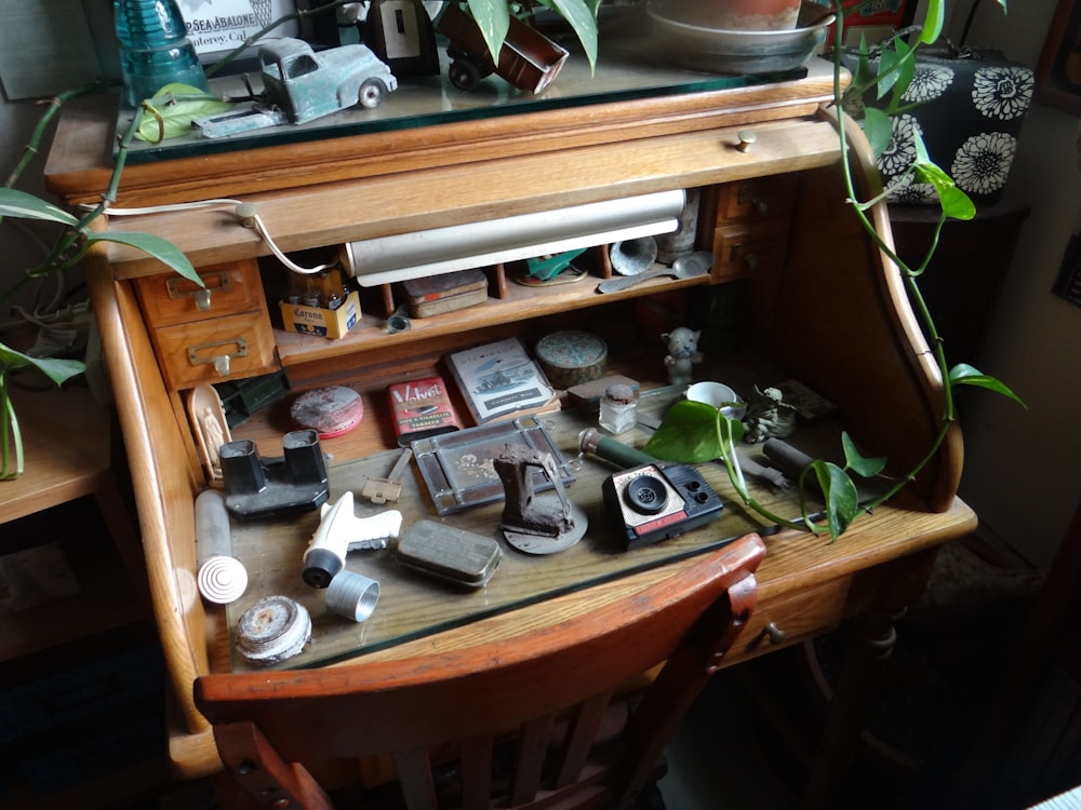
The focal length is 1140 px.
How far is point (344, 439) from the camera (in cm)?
138.5
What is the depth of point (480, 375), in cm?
144.4
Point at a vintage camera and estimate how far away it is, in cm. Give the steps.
Position in the image: (658, 501)
Edges: (604, 504), (720, 499)
Apparent span = √((720 - 604)² + (504 - 499)²) = 116 px
Physical span ≈ 12.5 cm
Depth = focal length × physical span / apparent span = 1140 × 12.5 / 116 = 122.8 cm
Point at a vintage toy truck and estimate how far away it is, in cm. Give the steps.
Position in the image: (305, 86)
Edges: (192, 123), (383, 63)
Apparent span = √((383 - 192)² + (123 - 63)²) = 200 px
Physical span ≈ 19.9 cm
Depth = focal length × physical span / apparent span = 1140 × 19.9 / 200 = 113.4 cm
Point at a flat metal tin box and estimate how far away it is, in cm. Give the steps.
Position in the image: (450, 553)
Edges: (398, 541), (498, 565)
Apparent span = √((498 - 398)² + (565 - 541)²) = 103 px
Physical span ≈ 10.7 cm
Depth = focal length × physical span / apparent span = 1140 × 10.7 / 103 = 118.4 cm
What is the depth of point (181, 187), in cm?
111.1
